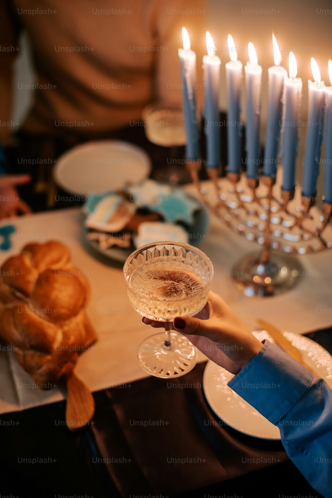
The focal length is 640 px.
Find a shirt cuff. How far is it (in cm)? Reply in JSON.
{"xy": [272, 382], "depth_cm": 66.9}
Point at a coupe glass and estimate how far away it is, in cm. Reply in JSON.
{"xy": [167, 300], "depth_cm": 66.8}
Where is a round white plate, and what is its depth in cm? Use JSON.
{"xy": [101, 167], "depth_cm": 116.6}
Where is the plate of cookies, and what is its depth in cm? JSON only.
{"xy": [142, 218], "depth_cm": 96.3}
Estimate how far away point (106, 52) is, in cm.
139.0
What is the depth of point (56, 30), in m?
1.364
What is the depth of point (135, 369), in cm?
77.6
